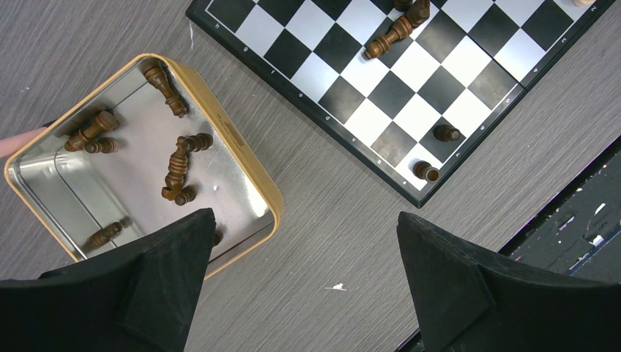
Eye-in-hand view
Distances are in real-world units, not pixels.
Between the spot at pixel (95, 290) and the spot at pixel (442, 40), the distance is thirty centimetres.
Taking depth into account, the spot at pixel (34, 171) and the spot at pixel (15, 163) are two centimetres apart.
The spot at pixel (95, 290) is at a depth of seven centimetres.
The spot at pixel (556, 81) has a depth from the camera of twenty-nine centimetres.
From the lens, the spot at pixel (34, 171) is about thirty centimetres away.
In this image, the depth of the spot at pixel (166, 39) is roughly thirty centimetres.
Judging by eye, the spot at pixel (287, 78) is twenty-nine centimetres from the camera.
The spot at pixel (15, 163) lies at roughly twenty-seven centimetres from the camera.
